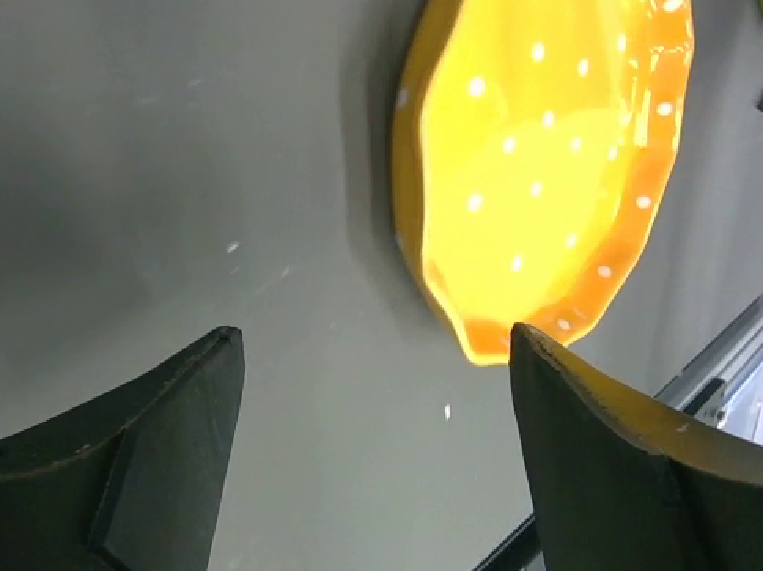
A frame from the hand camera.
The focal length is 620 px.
fingertips to the orange plate near (551, 120) (inches) = 5.6
